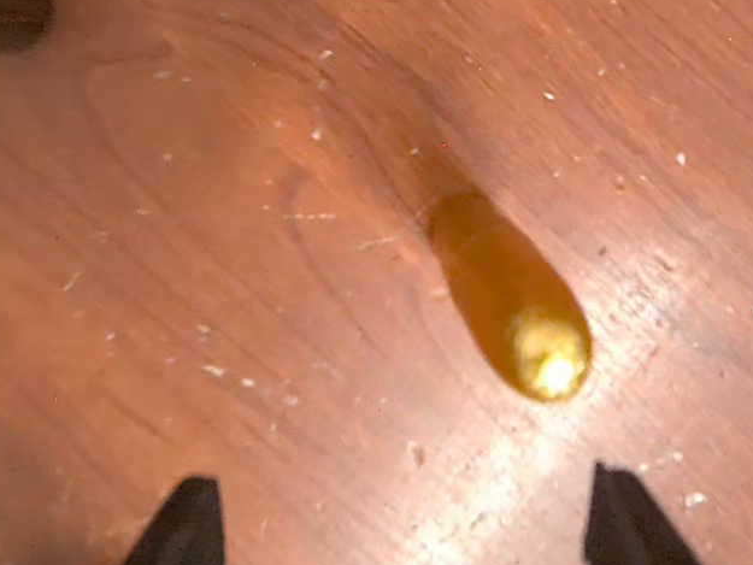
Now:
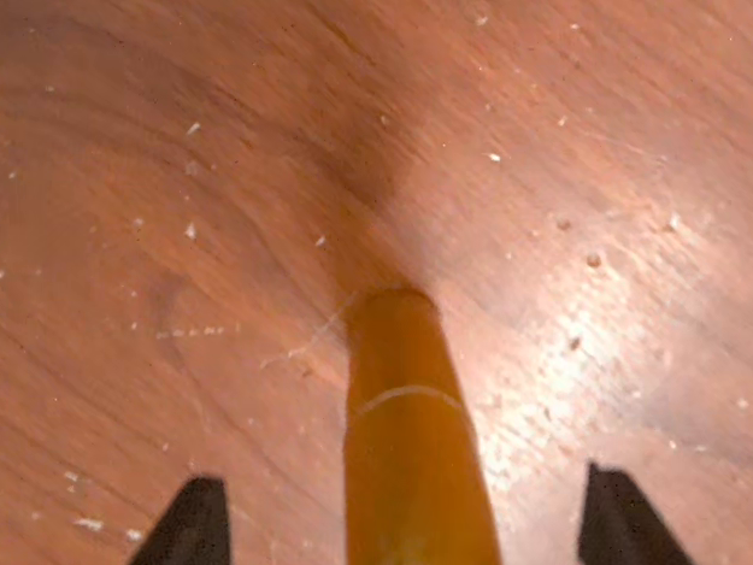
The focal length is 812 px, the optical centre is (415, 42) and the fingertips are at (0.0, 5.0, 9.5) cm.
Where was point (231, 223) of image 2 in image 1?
[348, 131]
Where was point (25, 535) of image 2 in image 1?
[161, 376]
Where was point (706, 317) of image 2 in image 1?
[704, 237]
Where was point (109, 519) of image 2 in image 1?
[229, 368]
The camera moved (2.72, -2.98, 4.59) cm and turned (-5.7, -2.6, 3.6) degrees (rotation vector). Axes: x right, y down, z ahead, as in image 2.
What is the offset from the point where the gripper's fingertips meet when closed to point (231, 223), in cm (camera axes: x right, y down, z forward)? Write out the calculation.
In image 1: (348, 131)
Lens distortion: small
With the camera's turn undone = (348, 131) rotated by (5.7, 2.6, -3.6) degrees = (388, 53)
Parallax in y = 53 - 223 = -170 px
Pixels from centre = 53 - 42 = 11 px
Depth = (focal length * move down - pixels from centre * move ahead) / parallax = (812 * (-2.98) - 11 * 4.59) / (-170) = (-2419.76 - 50.49) / (-170) = -2470.25 / (-170) = 14.5 cm
Right of the camera ~ -3.3 cm
Down from the camera ~ 3.0 cm
From the fingertips = (right, down, depth) - fingertips = (-3.3, 3.0, 14.5) - (0.0, 5.0, 9.5) = (-3.3, -2.0, 5.0) cm
Would closing now pinch that exact spot? no
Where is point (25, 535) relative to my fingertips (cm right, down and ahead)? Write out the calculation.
In image 1: (161, 376)
Lens distortion: small
With the camera's turn undone = (161, 376) rotated by (5.7, 2.6, -3.6) degrees = (227, 295)
Parallax in y = 295 - 535 = -240 px
Pixels from centre = 295 - 42 = 253 px
Depth = (focal length * move down - pixels from centre * move ahead) / parallax = (812 * (-2.98) - 253 * 4.59) / (-240) = (-2419.76 - 1161.27) / (-240) = -3581.03 / (-240) = 14.9 cm
Right of the camera ~ -7.1 cm
Down from the camera ~ 8.5 cm
From the fingertips = (right, down, depth) - fingertips = (-7.1, 8.5, 14.9) - (0.0, 5.0, 9.5) = (-7.1, 3.5, 5.4) cm
Would closing now pinch that exact spot? no
